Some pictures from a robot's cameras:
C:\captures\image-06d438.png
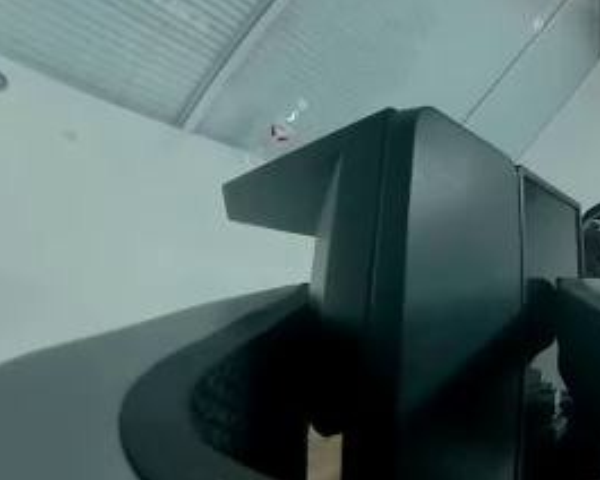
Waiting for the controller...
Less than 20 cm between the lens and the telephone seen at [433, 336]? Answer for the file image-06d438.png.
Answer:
yes
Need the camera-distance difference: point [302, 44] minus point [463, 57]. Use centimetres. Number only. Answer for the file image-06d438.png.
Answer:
-25.6
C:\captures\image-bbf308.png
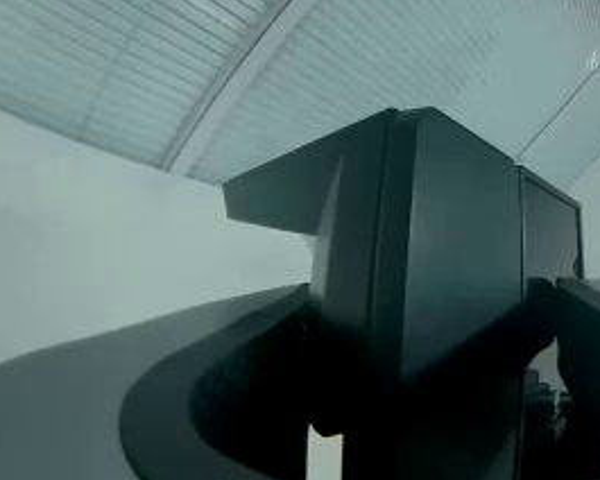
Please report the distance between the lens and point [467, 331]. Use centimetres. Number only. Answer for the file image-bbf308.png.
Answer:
9.9
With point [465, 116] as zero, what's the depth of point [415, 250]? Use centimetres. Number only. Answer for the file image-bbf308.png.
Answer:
-75.4
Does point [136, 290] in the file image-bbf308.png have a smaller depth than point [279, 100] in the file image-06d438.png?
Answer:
yes
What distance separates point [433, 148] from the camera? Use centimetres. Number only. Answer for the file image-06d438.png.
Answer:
8.8
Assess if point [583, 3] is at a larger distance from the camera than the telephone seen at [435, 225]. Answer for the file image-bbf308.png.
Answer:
yes
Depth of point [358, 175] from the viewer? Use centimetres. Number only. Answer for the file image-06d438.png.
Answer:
9.9
